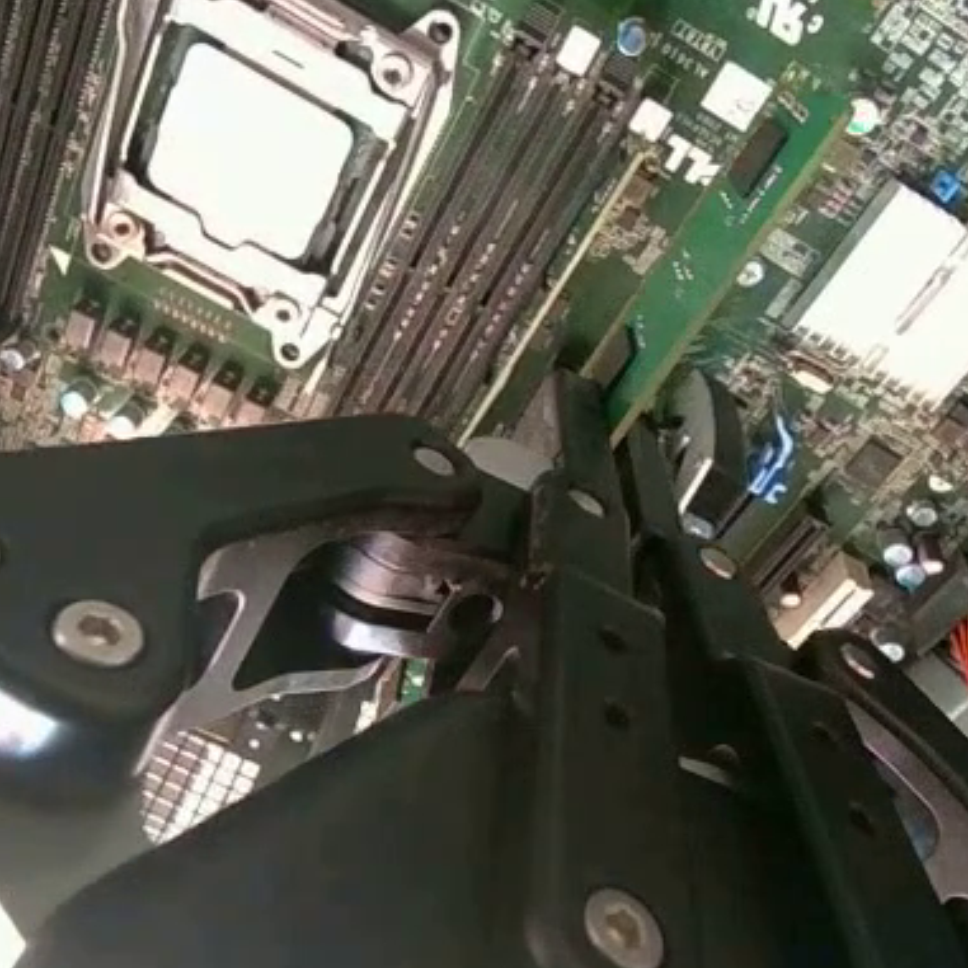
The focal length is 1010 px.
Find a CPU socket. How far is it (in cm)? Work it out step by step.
Pixel: (273, 123)
Opposite edges: (117, 64), (401, 206)
Size in pixels = √((401 − 117)² + (206 − 64)²) = 318 px
True size ≈ 7.5 cm
Distance = focal length × true size / size in pixels = 1010 × 7.5 / 318 = 23.8 cm
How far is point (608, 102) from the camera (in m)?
0.230
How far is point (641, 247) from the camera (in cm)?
25.3
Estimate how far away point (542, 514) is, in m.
0.121
